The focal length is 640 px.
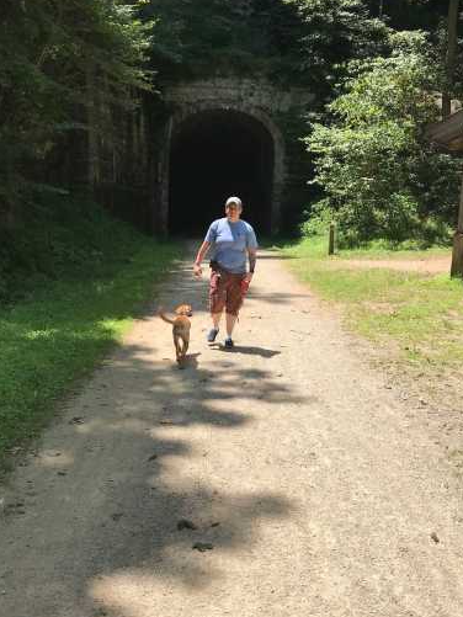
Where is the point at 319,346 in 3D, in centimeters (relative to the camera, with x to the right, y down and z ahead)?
(113, 49, 837)

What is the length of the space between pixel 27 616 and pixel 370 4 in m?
34.4

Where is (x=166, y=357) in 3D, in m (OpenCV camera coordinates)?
(-0.77, 0.58, 7.61)

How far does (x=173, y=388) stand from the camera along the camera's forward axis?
642cm

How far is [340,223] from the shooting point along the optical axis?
73.9ft

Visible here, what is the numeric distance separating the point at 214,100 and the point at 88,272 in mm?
16151

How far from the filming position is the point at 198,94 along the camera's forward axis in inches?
1064

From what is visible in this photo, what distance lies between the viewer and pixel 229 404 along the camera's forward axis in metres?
5.97

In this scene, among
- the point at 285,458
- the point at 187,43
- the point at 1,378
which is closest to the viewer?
the point at 285,458

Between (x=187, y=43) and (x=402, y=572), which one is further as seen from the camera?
(x=187, y=43)

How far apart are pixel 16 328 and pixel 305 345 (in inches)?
147

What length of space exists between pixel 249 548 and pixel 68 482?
1.43 m

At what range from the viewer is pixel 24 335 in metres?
7.78

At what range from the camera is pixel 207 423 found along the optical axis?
5.48 meters

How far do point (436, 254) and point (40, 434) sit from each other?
51.9 ft

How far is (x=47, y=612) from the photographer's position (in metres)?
2.93

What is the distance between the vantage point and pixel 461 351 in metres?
8.04

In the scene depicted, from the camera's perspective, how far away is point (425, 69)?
22.9 m

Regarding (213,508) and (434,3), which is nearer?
(213,508)

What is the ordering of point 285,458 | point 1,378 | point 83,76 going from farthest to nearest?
1. point 83,76
2. point 1,378
3. point 285,458

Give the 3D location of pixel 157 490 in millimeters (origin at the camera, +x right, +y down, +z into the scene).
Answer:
(-492, 1202, 4214)

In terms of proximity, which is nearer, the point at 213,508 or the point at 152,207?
the point at 213,508

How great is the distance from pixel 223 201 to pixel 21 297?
3318 centimetres
